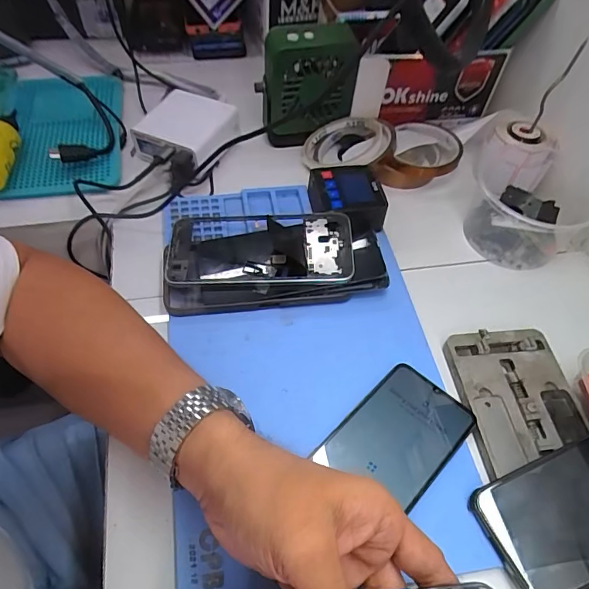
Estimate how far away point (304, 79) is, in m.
0.46
